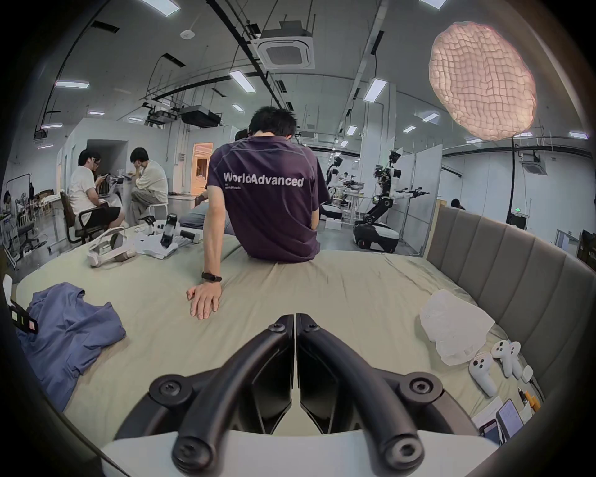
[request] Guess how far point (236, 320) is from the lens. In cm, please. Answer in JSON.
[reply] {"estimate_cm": 37.8}
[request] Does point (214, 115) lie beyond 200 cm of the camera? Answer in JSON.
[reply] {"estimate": true}
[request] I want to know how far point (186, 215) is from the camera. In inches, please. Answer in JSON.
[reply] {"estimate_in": 46.2}
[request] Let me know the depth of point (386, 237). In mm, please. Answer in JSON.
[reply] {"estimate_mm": 2318}
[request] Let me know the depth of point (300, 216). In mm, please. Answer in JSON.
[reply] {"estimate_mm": 624}
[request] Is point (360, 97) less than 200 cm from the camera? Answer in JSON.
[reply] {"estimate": false}
